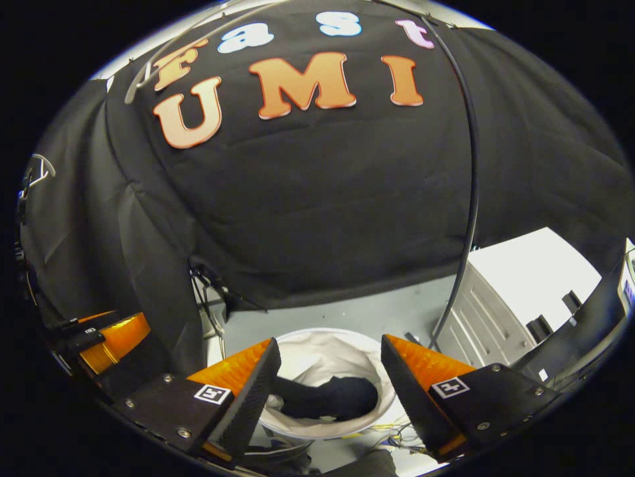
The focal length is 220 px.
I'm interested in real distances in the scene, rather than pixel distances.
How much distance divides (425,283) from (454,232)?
37.5 centimetres

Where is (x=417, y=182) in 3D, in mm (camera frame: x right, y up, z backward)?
(442, 285, -835)

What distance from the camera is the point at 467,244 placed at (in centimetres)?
40.6

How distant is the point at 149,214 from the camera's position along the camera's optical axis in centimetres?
72.6

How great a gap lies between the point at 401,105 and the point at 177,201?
1069 millimetres

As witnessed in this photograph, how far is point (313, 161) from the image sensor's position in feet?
2.51

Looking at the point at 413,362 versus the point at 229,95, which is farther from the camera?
the point at 229,95

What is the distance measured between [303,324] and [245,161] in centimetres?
91.1

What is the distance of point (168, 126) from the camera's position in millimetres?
608

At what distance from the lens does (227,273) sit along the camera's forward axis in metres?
0.99

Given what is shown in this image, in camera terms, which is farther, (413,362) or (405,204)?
(405,204)

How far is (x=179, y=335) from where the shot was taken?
2.442 feet

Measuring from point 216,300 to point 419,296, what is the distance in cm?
115.4

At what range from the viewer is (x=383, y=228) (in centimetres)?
93.8

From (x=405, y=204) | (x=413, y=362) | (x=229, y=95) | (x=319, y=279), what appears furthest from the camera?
(x=319, y=279)

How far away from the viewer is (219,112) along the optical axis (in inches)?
24.53

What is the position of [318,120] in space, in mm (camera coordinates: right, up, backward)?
(0, 502, -679)

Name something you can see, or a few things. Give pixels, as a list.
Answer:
- white laundry hamper [322,350]
